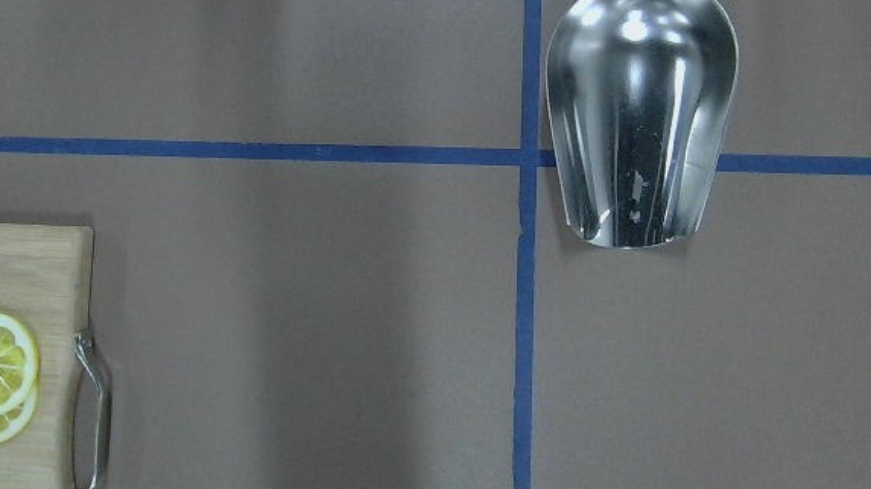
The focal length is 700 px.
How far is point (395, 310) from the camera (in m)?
0.407
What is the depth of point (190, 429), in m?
0.414
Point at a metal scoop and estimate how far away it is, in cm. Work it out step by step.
Position in the image: (643, 56)
Opposite edges: (571, 7), (736, 42)
Apparent size = √((736 - 571)² + (42 - 7)²) = 169 px
Actual size ≈ 8.4 cm
Distance = focal length × actual size / apparent size = 700 × 8.4 / 169 = 34.8 cm
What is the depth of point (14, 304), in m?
0.412
